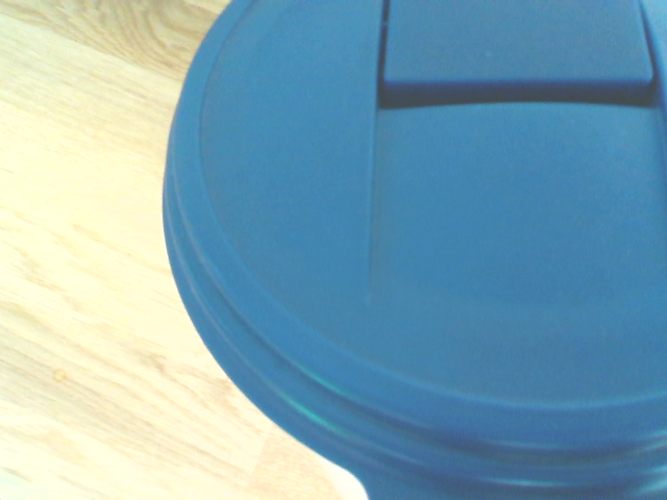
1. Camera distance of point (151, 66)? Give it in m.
0.39
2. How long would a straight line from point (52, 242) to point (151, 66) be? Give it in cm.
12
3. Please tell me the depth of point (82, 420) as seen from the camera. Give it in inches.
14
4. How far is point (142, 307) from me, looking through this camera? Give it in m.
0.36
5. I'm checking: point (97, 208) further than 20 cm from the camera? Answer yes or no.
yes
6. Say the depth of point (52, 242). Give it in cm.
36
